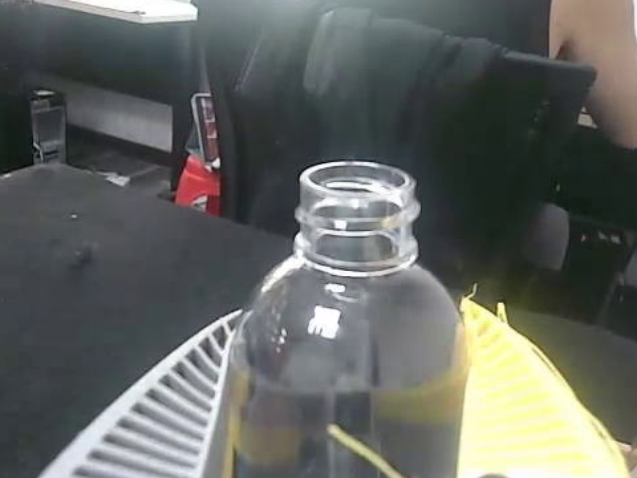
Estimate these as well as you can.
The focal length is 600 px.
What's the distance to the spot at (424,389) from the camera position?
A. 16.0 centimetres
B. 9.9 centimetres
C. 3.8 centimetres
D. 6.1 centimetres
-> B
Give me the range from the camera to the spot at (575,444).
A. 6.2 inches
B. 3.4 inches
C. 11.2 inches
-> B
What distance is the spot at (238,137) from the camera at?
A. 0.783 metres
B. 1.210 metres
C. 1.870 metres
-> A
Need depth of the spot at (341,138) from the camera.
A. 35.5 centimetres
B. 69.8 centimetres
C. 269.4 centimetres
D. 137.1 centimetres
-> B
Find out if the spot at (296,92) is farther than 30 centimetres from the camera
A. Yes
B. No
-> A
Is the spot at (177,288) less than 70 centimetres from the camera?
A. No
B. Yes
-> B
